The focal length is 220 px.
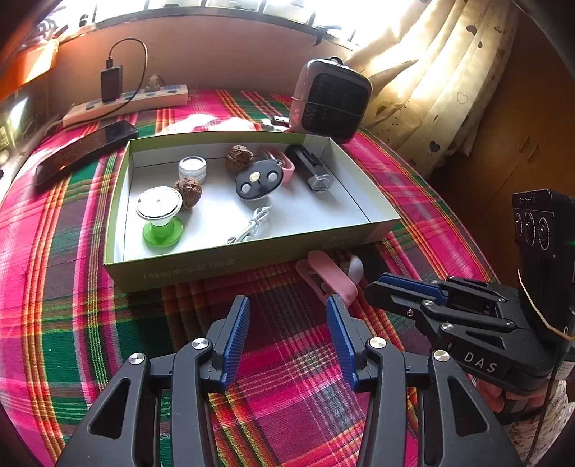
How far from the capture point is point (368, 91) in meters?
0.267

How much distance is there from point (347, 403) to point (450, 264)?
0.239 metres

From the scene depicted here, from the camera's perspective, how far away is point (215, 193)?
0.193 meters

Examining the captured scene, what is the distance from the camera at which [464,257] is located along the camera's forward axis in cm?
27.0

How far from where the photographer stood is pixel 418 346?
156 millimetres

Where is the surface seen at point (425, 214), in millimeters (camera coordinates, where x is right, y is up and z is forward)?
(219, 47, 300)

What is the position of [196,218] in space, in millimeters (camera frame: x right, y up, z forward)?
(-74, 21, 170)

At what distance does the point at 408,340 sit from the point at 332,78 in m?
0.332

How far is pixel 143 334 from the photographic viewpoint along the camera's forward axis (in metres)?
0.108

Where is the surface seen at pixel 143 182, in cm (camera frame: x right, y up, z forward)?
(-13.9, 6.0, 17.5)

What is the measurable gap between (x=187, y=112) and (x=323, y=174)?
0.853ft

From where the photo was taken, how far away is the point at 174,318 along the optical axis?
0.398ft

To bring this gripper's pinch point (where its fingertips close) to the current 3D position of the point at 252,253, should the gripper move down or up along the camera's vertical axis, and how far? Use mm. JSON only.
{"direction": "up", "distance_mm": 29}

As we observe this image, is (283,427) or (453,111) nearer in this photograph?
(283,427)

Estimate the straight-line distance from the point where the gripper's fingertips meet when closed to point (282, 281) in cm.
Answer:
3.2

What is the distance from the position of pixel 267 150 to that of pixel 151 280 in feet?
0.621

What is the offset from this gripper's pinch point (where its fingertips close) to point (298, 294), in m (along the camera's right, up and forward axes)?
(0.009, -0.002, 0.028)

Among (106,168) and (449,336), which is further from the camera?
(106,168)

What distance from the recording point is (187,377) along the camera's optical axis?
0.191 feet

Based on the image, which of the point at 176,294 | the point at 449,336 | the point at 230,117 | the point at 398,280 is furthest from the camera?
the point at 230,117

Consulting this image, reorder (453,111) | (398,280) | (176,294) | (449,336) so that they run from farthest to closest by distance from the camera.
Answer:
(453,111) → (398,280) → (176,294) → (449,336)

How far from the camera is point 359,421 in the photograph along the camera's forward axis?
0.108 metres

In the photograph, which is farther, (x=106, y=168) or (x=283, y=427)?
(x=106, y=168)

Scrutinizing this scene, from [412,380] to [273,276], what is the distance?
4.67 inches

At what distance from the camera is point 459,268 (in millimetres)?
248

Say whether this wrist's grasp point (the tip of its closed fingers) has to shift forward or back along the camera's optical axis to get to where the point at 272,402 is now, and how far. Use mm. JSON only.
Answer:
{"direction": "back", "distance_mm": 23}

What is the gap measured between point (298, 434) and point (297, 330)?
0.236ft
